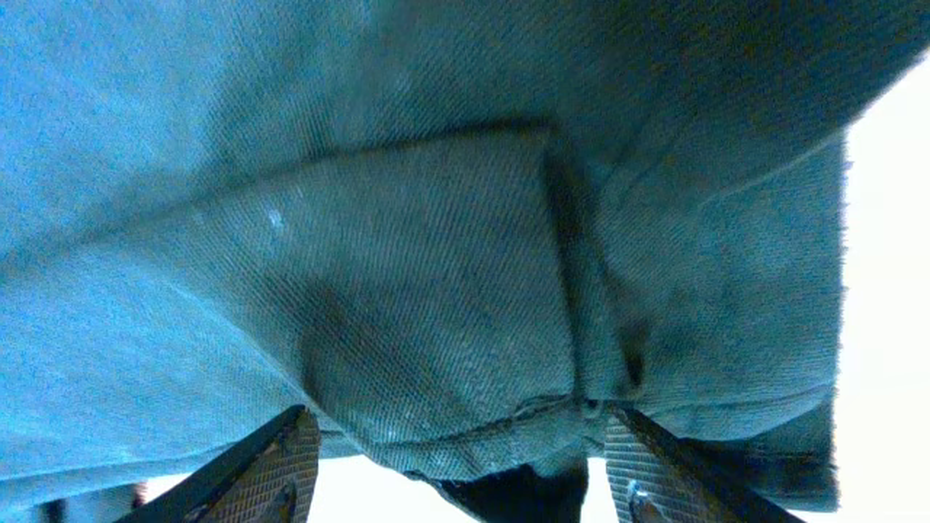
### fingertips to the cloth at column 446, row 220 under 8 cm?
Yep

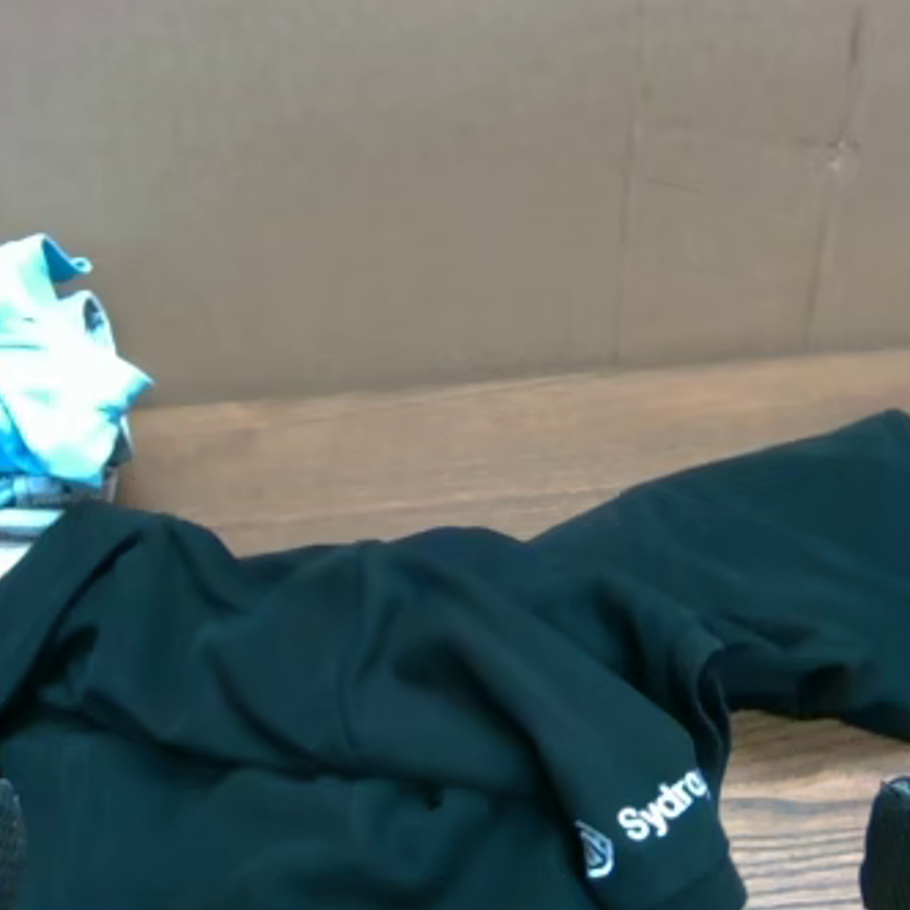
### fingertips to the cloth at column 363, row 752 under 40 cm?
Yep

